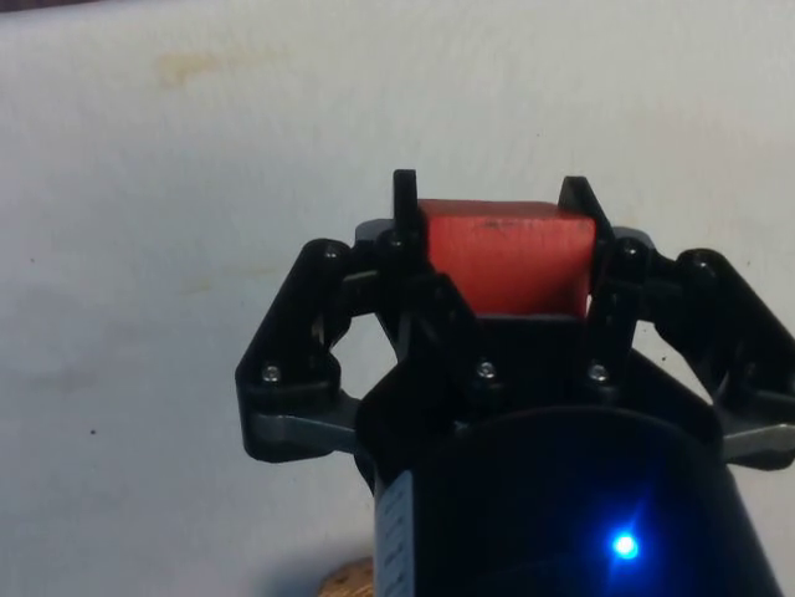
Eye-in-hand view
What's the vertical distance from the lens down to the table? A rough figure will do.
approximately 0.44 m
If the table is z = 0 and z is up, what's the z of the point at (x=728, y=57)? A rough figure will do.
approximately 0.00 m
